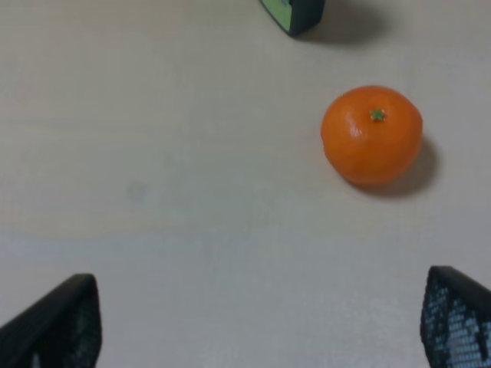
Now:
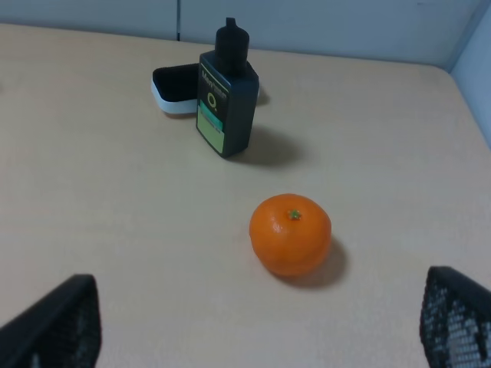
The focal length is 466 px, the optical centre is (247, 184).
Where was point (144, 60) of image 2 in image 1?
out of view
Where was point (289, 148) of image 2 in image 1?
[373, 19]
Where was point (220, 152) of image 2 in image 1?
[287, 30]
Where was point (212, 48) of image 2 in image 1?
out of view
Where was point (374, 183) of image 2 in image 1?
[481, 62]
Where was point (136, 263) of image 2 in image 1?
[194, 169]
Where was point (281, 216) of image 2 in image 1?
[360, 117]
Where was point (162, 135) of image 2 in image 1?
[217, 10]
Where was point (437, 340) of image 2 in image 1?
on the gripper
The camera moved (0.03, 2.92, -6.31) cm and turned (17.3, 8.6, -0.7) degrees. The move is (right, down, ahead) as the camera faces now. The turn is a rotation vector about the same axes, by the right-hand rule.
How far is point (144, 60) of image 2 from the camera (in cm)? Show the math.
In image 1: out of view, so can't triangulate
Estimated depth ≈ 61.9 cm
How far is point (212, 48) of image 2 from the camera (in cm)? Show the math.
In image 1: out of view, so can't triangulate
Estimated depth ≈ 65.8 cm
